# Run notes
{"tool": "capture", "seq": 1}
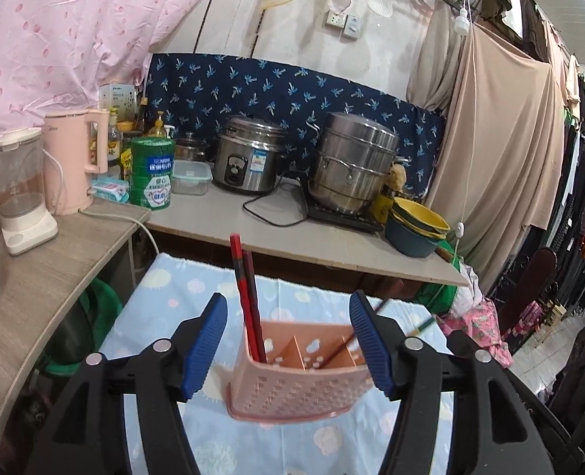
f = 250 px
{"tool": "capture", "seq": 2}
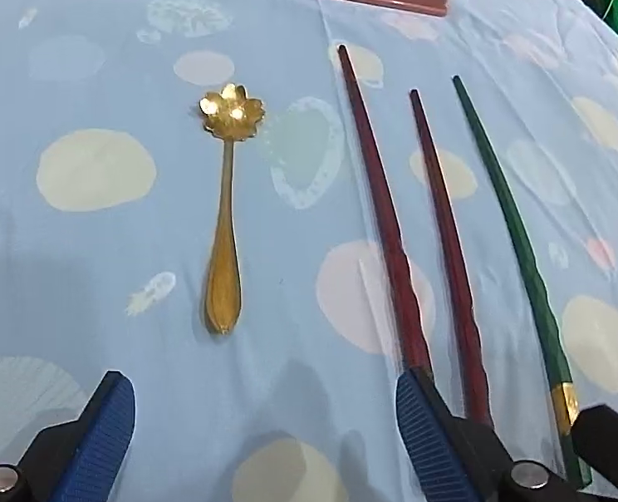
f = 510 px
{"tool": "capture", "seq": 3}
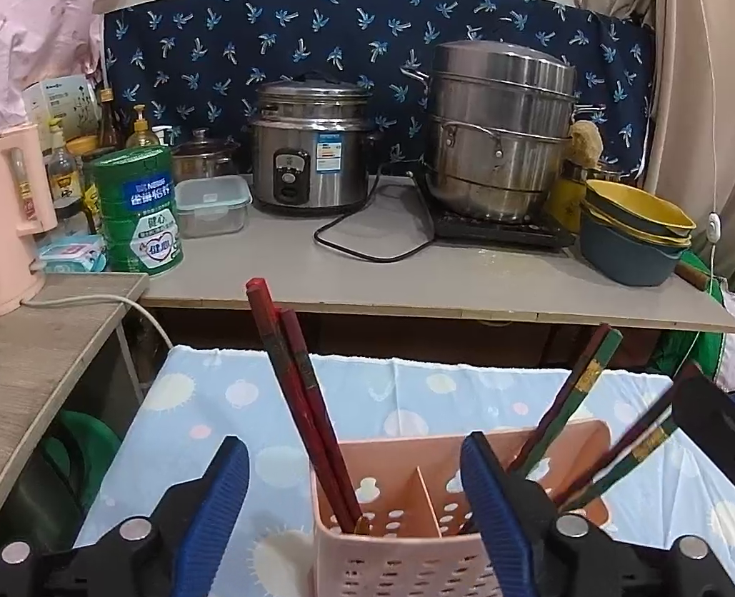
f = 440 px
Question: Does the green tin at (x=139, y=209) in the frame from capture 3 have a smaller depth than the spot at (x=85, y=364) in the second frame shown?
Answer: Nope

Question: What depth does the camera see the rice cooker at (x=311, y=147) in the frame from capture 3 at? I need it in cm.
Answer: 77.2

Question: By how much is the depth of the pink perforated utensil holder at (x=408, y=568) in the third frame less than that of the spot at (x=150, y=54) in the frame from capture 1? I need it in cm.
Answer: 58.2

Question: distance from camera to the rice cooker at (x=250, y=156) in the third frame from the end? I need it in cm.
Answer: 79.6

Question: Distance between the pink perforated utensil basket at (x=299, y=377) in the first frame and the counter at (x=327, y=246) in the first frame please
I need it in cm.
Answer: 51.7

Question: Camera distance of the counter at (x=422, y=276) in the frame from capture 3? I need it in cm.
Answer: 66.7

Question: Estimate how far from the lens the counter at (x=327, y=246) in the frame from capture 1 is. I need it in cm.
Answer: 70.8

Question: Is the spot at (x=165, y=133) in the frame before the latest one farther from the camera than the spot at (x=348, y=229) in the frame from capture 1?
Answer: Nope

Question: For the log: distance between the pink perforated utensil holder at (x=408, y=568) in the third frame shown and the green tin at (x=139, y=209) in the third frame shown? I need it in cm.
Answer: 57.4

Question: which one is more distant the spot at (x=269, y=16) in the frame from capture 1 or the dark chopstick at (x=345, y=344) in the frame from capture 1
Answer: spot at (x=269, y=16) in the frame from capture 1

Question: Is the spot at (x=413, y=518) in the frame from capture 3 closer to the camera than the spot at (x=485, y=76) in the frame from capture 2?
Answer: Yep

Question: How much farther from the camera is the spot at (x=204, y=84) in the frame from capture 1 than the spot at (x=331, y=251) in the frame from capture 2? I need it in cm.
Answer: 71.5

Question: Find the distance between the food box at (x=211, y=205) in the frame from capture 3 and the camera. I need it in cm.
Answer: 72.2

